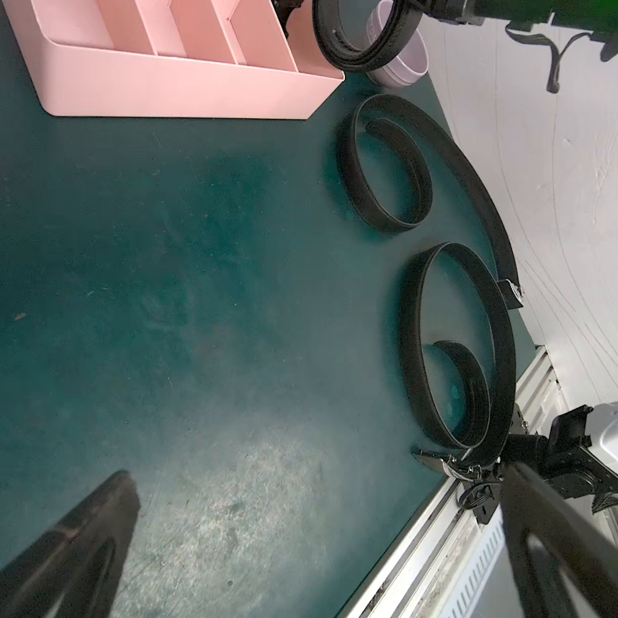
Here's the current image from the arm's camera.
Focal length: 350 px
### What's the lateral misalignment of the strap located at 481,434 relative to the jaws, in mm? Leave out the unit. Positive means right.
229

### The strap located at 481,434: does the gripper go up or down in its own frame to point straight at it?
down

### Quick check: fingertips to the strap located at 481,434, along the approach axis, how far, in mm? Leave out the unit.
271

